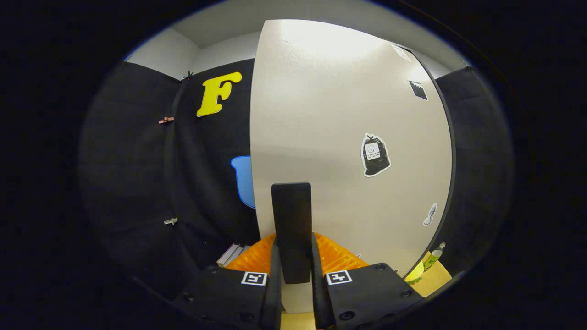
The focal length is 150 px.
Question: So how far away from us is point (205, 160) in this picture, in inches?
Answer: 27.3in or so.

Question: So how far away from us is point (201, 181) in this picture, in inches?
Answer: 27.6in or so.

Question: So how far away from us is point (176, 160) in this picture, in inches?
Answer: 26.7in or so.

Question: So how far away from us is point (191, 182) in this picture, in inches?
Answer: 27.5in or so.

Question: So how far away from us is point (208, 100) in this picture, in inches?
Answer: 26.1in or so.

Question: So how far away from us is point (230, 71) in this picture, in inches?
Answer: 25.4in or so.

